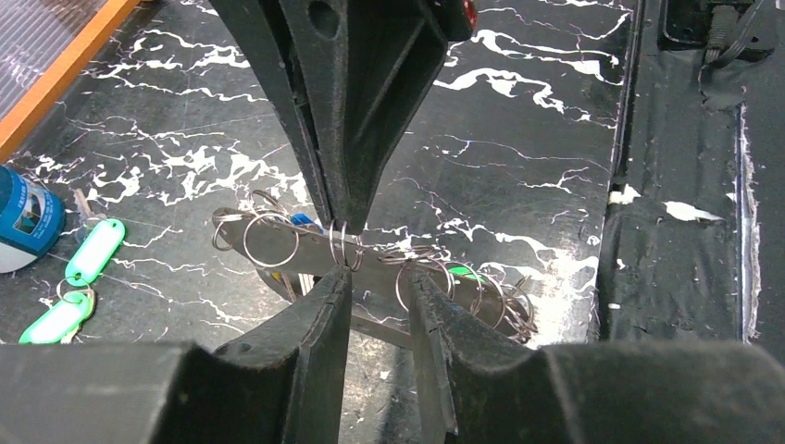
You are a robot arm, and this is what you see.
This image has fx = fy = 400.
Prompt: How far is it from the fingertips to the green tag located at column 96, row 250? I need it in mm. Format: JSON
Response: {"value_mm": 221}

Prompt: Should you shift left or right to be lined up with the can located at column 31, row 207? Format: JSON
Response: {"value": "left"}

Prompt: How far in front of the end effector tip, along its axis, is the can located at column 31, row 207? I need it in mm. Format: JSON
Response: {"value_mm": 91}

